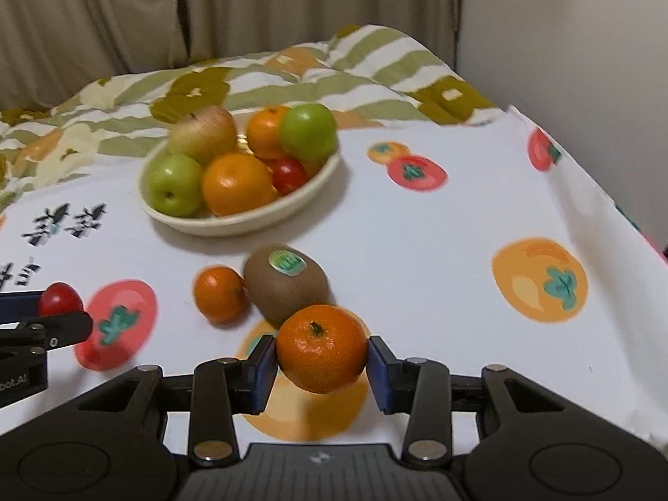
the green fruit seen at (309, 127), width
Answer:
roughly 5 cm
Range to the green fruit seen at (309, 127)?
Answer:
roughly 30 cm
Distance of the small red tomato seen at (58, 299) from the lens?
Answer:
roughly 17 cm
